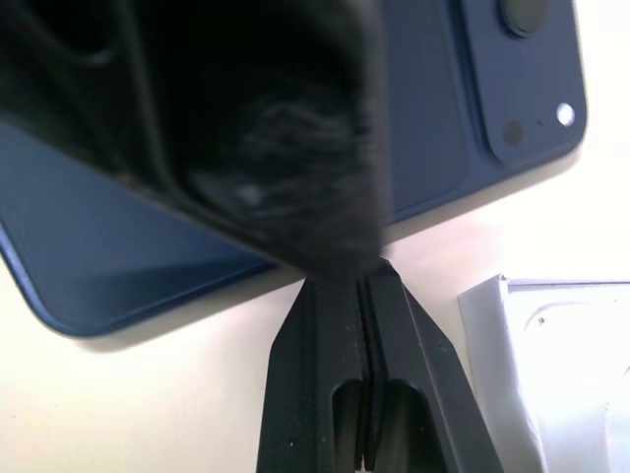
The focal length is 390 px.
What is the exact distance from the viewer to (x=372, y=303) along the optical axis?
0.228 feet

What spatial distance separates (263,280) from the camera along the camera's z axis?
0.10 meters

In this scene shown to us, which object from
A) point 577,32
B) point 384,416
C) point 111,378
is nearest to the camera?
point 384,416

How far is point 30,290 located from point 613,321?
16.2cm

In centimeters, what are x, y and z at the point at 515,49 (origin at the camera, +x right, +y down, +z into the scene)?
(6.5, -5.9, 12.2)

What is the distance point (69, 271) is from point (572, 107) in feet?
0.51

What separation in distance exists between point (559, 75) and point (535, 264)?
0.06m

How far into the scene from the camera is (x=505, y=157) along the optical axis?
0.12 metres

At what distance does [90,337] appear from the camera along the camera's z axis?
0.09 meters

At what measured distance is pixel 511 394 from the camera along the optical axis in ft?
0.32

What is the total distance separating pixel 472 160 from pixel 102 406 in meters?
0.12

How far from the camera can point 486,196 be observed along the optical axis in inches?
5.11

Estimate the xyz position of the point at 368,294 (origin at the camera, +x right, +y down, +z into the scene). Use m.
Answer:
(0.011, 0.011, 0.072)

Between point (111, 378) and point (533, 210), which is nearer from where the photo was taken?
point (111, 378)

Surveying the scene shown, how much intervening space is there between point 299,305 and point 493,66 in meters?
0.10

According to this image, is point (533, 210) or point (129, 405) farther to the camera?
point (533, 210)

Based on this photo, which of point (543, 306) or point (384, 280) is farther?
point (543, 306)

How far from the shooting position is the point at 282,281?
10.0 centimetres

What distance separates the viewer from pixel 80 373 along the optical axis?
94 millimetres

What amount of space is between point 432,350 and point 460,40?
0.10 m

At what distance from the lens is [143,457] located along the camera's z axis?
9.3 cm

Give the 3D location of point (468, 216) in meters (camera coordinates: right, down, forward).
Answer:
(0.052, -0.006, 0.126)

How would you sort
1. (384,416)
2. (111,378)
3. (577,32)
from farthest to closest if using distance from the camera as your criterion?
(577,32) → (111,378) → (384,416)
